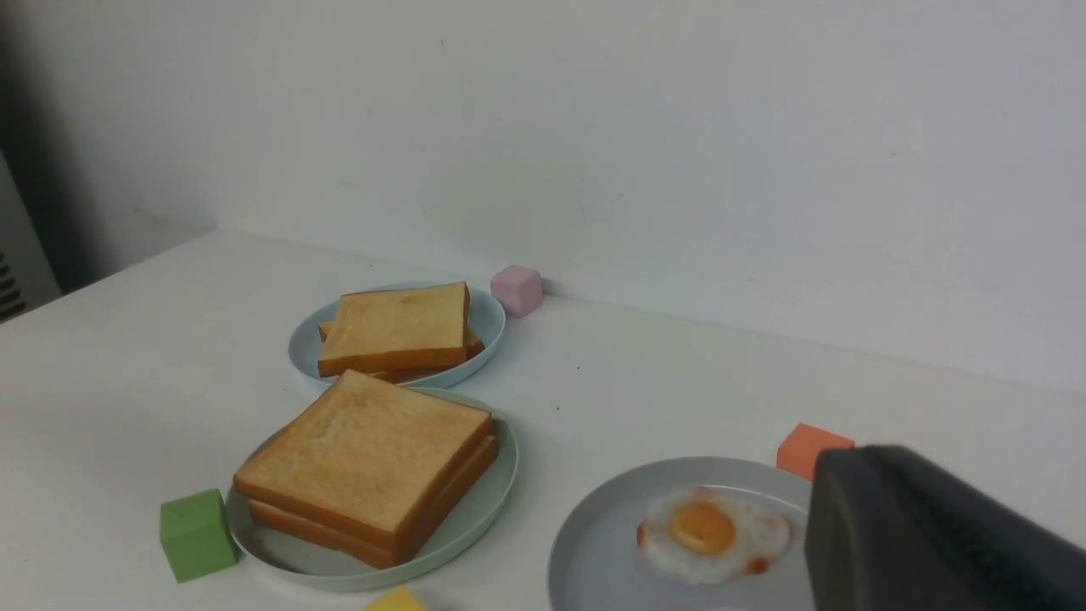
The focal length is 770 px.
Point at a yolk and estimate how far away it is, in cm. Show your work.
Pixel: (702, 529)
Opposite edges: (680, 507), (724, 551)
Span in pixels = √((724 − 680)² + (551 − 507)²) = 62 px
Actual span ≈ 3.7 cm
Depth = focal length × actual span / span in pixels = 770 × 3.7 / 62 = 46.0 cm
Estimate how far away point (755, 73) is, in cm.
56.9
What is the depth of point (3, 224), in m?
1.066
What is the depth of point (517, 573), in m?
0.447
